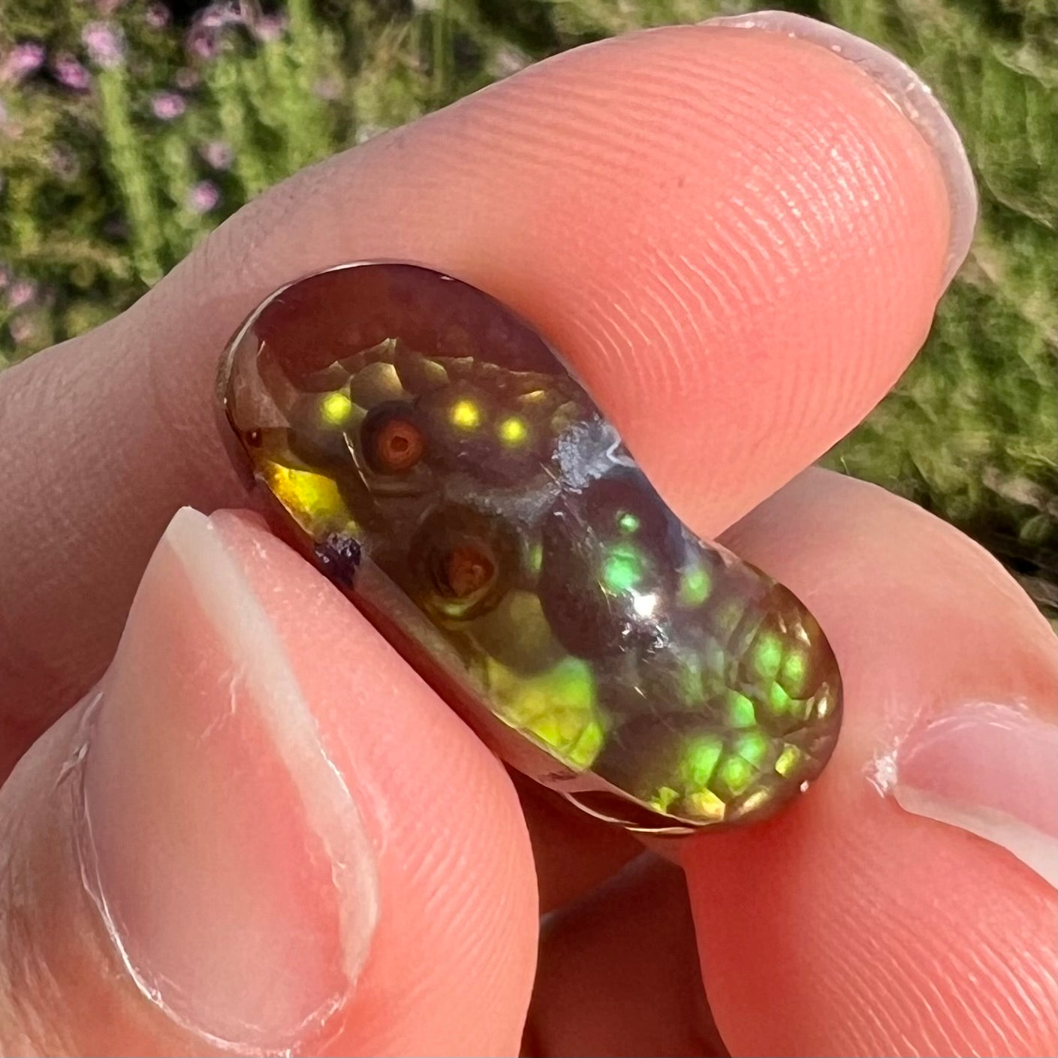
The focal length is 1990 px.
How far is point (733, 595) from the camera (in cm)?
6.2
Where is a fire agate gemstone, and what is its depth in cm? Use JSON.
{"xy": [525, 551], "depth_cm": 6.0}
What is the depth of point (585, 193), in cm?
7.1
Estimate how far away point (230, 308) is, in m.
0.075
